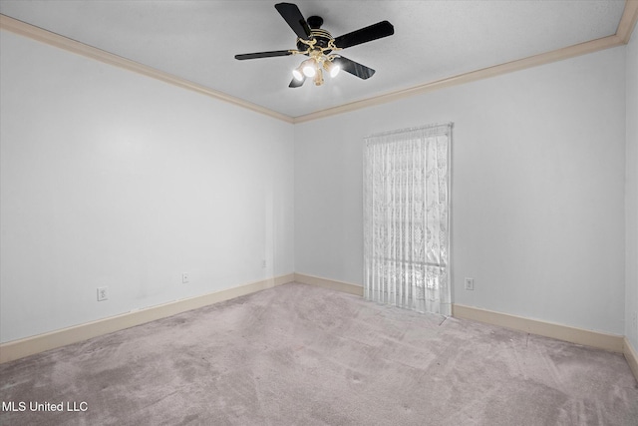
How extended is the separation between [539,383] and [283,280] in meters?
3.40

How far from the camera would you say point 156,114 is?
3381mm

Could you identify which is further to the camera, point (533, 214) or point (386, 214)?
point (386, 214)

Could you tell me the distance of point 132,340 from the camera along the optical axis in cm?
281

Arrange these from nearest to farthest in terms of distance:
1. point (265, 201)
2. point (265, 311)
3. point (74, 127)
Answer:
1. point (74, 127)
2. point (265, 311)
3. point (265, 201)

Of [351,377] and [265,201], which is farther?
[265,201]

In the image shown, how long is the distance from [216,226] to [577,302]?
3.87m

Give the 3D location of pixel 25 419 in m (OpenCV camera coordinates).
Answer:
(-1.68, 1.18, 1.78)

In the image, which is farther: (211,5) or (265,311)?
(265,311)

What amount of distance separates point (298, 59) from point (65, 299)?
10.0ft

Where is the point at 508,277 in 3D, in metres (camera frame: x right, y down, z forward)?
(1.92, 0.66, 3.15)

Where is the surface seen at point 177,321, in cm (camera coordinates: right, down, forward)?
(-149, 115, 330)

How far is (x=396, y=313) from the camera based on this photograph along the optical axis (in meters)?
3.55

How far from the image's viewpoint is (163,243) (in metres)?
3.45

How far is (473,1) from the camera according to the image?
7.18 feet

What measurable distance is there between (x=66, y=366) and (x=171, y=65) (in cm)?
284

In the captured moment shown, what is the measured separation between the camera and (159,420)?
5.79ft

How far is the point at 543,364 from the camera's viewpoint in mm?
2400

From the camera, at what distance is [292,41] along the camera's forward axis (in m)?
2.71

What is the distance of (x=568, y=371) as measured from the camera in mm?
2297

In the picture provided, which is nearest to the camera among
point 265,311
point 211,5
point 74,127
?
point 211,5

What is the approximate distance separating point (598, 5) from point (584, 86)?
75 centimetres

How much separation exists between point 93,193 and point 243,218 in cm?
179
